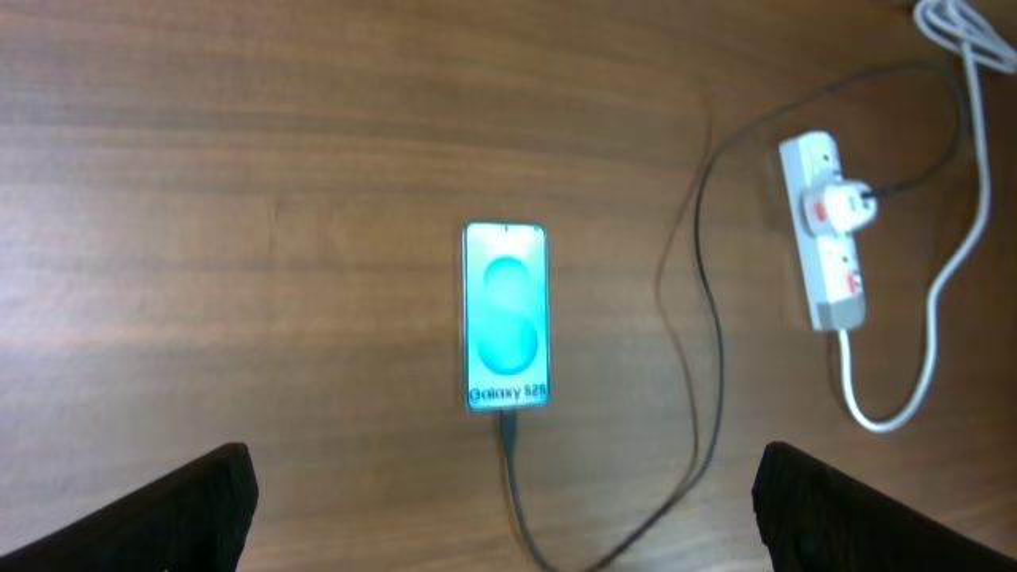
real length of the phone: 146 mm
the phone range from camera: 410 mm
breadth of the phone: 71 mm
